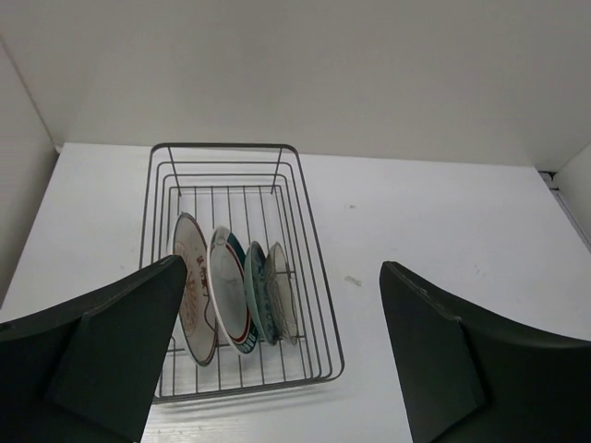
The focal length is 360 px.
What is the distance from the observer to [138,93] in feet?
2.096

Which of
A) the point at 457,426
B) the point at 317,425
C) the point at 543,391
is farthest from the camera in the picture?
the point at 317,425

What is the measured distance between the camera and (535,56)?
0.648 meters

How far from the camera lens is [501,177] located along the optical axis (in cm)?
87.1

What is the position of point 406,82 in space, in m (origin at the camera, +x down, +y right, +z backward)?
(-0.264, 0.206, -0.670)

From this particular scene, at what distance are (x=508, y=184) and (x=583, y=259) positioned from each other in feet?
0.732

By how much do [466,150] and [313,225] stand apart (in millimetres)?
465

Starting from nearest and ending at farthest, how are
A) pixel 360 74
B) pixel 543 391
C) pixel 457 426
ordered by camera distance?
pixel 543 391 → pixel 457 426 → pixel 360 74

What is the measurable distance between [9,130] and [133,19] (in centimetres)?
26.7

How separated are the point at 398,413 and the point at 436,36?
0.601 meters

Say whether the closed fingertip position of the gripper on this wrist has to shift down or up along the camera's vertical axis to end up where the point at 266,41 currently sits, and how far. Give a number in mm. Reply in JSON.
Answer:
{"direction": "up", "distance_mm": 312}

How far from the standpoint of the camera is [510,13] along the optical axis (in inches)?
22.73

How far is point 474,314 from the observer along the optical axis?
88mm

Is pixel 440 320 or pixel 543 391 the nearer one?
pixel 543 391

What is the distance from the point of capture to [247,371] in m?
0.525

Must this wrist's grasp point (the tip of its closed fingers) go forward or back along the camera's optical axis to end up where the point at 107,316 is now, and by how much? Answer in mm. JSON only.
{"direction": "back", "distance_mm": 59}

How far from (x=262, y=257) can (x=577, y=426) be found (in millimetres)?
507

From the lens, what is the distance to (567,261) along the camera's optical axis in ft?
2.457

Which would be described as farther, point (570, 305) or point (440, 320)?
point (570, 305)

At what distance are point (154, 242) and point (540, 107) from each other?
0.813 metres

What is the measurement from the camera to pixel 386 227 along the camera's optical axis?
2.370 ft

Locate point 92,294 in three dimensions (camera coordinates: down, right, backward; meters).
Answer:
(0.019, -0.056, -0.100)

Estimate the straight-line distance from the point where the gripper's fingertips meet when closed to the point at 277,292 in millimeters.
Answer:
397

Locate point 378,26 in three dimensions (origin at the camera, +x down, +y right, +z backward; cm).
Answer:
(-31.8, 13.2, -57.6)

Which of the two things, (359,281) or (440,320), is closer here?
(440,320)

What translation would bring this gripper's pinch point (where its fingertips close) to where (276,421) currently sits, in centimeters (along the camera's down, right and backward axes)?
(25.3, -2.0, -34.5)

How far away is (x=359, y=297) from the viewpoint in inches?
24.54
